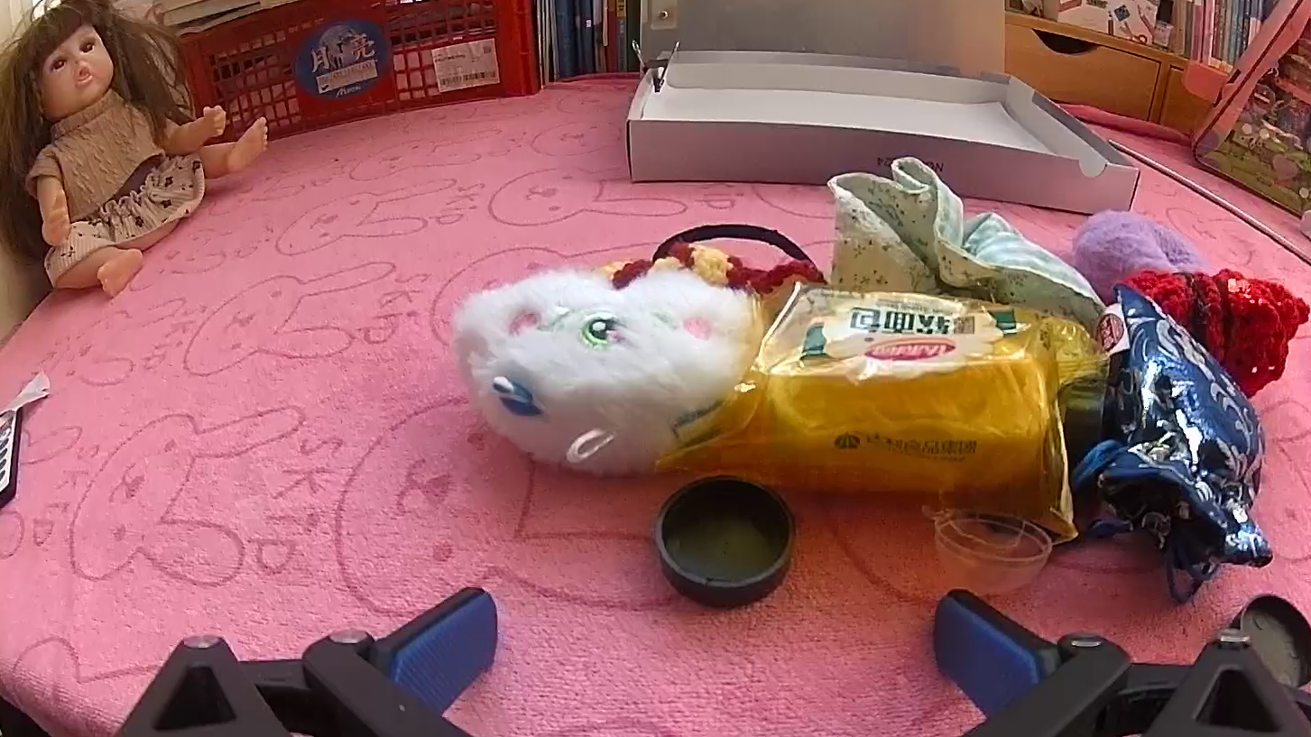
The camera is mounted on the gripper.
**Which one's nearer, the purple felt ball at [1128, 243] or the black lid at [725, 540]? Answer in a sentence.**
The black lid is closer to the camera.

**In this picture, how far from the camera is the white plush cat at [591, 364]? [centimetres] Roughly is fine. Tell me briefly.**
16 centimetres.

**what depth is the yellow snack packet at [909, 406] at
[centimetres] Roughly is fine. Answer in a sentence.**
I'd estimate 15 centimetres.

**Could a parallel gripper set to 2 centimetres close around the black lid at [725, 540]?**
No

